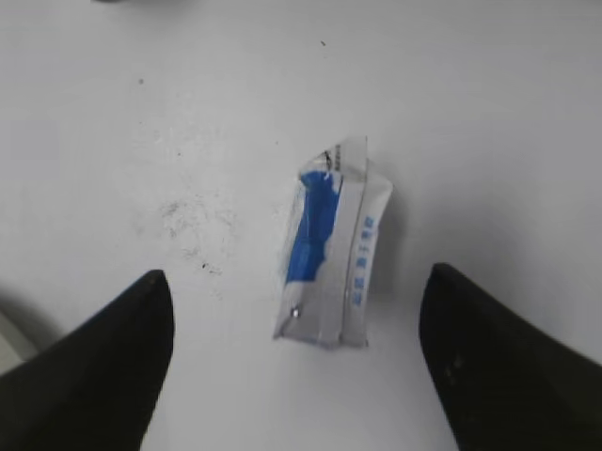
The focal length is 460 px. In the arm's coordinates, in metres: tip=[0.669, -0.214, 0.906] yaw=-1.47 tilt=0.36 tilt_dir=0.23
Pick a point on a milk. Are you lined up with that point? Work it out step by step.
Milk: pixel (329, 248)
Where the gripper would land: (302, 270)
Offset right in the picture ≈ 0.010 m
Offset up in the picture ≈ 0.007 m
Picture right, in the arm's axes = (cos(yaw), sin(yaw)) = (cos(-1.47), sin(-1.47)) = (0.101, -0.995)
Picture up, in the arm's axes = (-sin(yaw), cos(yaw)) = (0.995, 0.101)
Move = offset right × picture right + offset up × picture up = 0.010 × (0.101, -0.995) + 0.007 × (0.995, 0.101) = (0.008, -0.009) m
Target = tip + move = (0.669, -0.214) + (0.008, -0.009) = (0.677, -0.223) m
Distance to move = √(0.008² + (-0.009)²) = 0.012 m
Lined up (within 0.02 m)? 0.012 < 0.02, so yes
